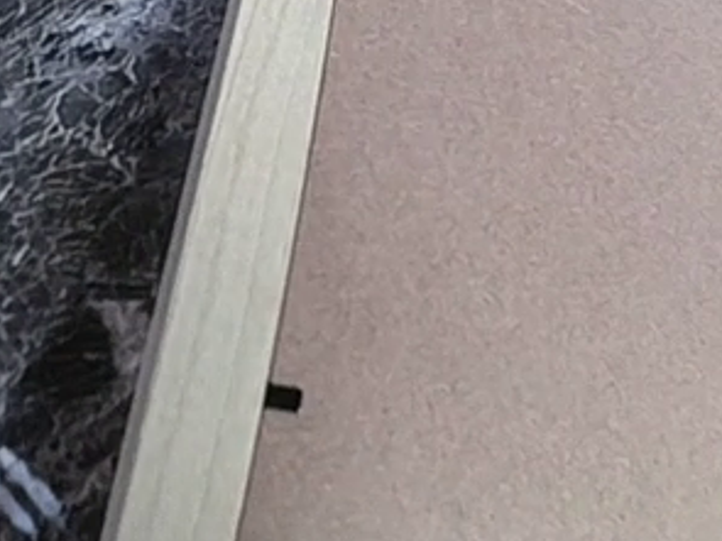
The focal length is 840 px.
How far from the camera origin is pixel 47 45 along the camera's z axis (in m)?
0.162

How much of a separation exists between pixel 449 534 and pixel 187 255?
0.066 meters

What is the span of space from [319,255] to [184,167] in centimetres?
3.7

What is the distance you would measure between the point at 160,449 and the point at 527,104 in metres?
0.108

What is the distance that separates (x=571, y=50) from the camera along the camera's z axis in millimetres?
191

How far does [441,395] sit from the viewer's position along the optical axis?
0.150 metres

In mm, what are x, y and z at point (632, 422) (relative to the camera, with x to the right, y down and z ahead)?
(57, 30, 165)

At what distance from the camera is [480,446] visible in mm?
150

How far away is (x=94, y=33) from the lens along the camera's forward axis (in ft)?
0.549

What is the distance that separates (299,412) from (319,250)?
29 mm

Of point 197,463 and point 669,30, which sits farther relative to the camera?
point 669,30

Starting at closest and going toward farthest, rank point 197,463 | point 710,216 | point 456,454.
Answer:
point 197,463 → point 456,454 → point 710,216

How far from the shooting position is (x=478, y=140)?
0.561ft

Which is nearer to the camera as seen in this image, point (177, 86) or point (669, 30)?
point (177, 86)

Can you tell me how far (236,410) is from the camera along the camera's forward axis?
0.130m

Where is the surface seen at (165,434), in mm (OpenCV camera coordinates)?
(-30, 25, 125)

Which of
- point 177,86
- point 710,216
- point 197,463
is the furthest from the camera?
point 710,216

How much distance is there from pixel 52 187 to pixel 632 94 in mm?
135

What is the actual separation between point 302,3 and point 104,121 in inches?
1.82

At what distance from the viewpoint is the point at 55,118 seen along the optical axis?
0.518 ft

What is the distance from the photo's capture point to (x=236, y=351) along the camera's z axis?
0.133m

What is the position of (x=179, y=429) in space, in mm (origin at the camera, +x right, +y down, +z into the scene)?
(-28, 25, 126)

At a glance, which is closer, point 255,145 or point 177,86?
point 255,145
